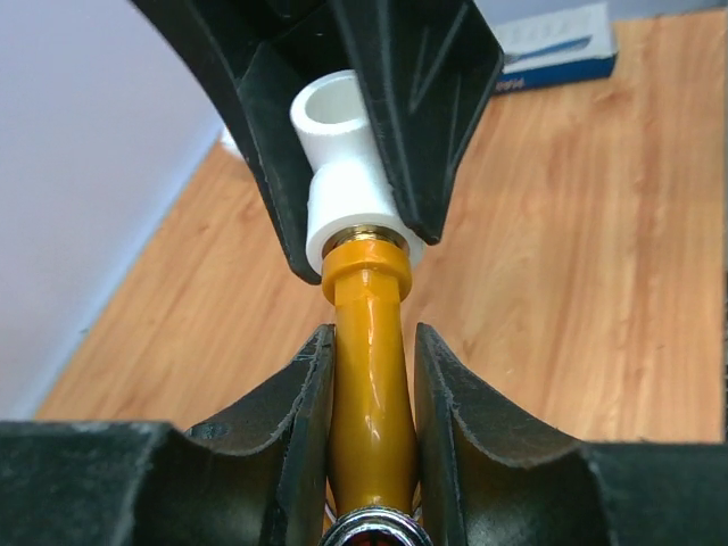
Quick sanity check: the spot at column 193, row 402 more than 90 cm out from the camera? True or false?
false
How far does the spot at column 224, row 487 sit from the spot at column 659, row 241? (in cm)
roughly 50.2 cm
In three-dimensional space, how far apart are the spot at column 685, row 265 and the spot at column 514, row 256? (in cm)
roughly 15.1 cm
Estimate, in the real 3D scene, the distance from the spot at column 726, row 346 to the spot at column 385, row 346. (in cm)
roughly 37.9 cm
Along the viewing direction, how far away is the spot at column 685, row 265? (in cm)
roughly 42.8 cm
